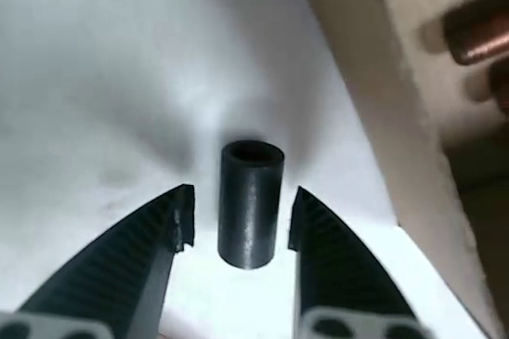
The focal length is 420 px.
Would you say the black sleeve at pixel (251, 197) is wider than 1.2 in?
No.
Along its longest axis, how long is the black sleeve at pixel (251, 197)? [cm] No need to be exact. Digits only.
4
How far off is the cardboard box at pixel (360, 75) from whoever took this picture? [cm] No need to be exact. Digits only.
9
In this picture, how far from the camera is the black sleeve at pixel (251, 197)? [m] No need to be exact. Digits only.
0.11
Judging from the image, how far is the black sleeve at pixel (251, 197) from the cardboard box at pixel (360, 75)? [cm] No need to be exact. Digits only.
4
